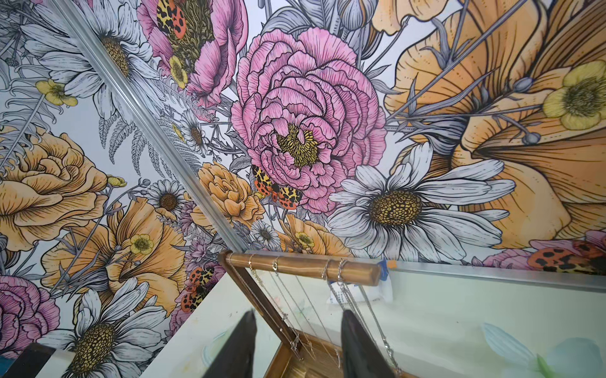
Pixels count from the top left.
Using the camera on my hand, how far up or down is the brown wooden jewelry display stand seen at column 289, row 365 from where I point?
Down: 0.356 m.

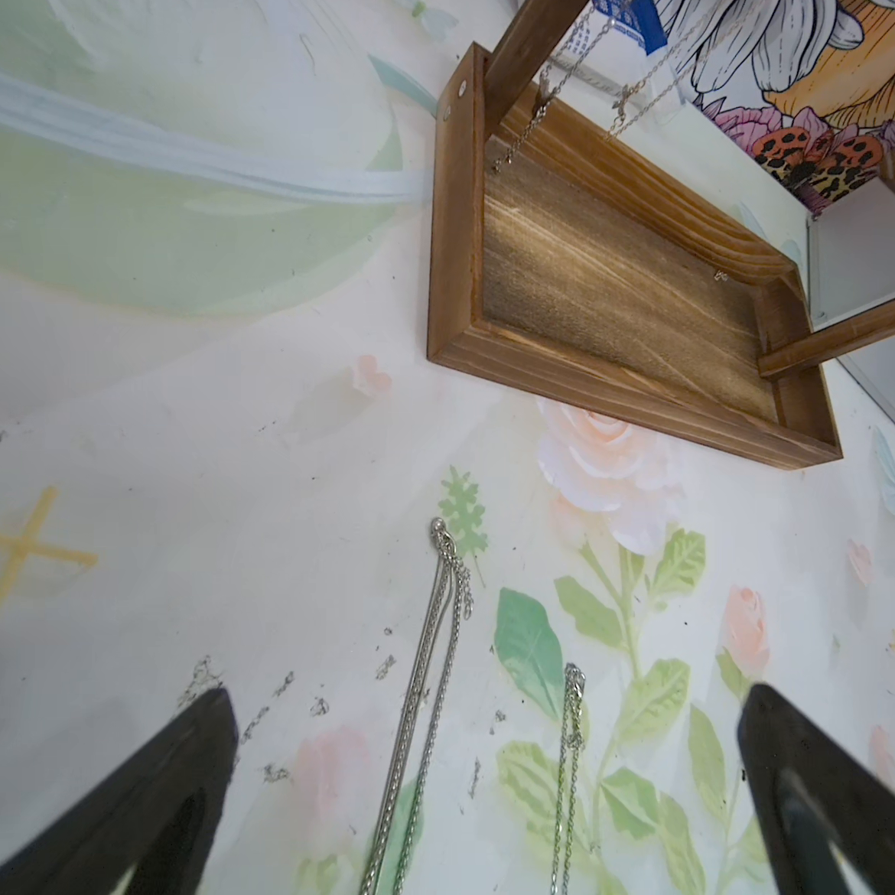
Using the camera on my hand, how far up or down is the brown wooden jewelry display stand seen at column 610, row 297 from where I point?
Up: 0.013 m.

